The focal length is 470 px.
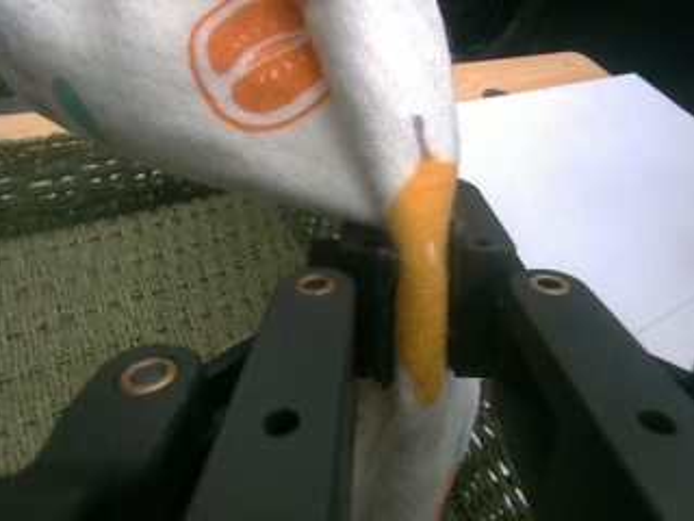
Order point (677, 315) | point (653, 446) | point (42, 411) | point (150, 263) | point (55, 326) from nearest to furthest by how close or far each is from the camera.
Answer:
point (653, 446) → point (42, 411) → point (55, 326) → point (150, 263) → point (677, 315)

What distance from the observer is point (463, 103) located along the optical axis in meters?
0.516

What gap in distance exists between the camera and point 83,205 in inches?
12.57

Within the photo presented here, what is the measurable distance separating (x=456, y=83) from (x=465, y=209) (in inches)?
21.16

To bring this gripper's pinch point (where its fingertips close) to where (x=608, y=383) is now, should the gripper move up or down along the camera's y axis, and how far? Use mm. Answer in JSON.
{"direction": "down", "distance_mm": 20}

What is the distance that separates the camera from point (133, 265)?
30.5 cm

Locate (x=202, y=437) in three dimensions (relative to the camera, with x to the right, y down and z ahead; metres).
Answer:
(-0.020, 0.025, 0.066)

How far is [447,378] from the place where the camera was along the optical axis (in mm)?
96

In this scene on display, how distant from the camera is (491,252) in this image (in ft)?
0.277

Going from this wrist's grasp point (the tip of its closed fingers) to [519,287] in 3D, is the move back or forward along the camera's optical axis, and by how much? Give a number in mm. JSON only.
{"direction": "back", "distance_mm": 29}

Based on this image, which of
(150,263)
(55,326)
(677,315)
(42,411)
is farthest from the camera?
(677,315)

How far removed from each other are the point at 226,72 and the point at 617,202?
464 millimetres

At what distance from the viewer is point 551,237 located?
0.402 metres

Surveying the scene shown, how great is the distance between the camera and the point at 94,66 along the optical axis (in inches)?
3.76

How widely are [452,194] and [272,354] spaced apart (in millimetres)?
50

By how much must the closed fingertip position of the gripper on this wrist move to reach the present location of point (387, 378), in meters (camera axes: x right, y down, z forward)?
(-0.003, 0.028, -0.014)

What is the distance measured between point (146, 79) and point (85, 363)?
21.6 cm

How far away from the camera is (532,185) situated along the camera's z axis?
17.46 inches

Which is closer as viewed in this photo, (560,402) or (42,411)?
(560,402)

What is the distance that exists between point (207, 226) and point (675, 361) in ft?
1.179

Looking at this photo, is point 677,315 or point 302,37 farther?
point 677,315

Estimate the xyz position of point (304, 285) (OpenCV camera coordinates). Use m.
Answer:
(-0.007, 0.004, 0.082)

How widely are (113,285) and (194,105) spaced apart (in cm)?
23.2

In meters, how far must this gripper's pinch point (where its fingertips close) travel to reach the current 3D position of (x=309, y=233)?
0.232

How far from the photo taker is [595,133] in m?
0.531

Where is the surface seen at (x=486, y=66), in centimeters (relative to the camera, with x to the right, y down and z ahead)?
(19.1, -26.5, 63.0)

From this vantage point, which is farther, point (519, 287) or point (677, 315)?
point (677, 315)
